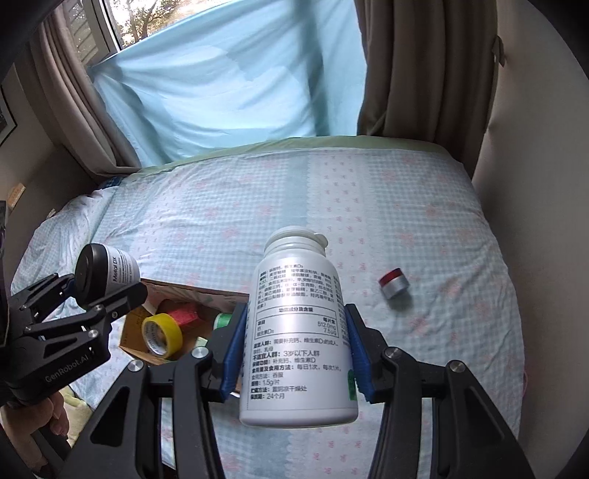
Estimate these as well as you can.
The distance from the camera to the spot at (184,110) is 84.3 centimetres.
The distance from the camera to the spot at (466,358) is 31.1 centimetres.
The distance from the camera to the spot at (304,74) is 69.5 centimetres.
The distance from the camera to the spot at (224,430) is 32.6 centimetres.
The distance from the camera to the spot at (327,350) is 7.9 centimetres.
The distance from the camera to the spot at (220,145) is 106.1 centimetres.
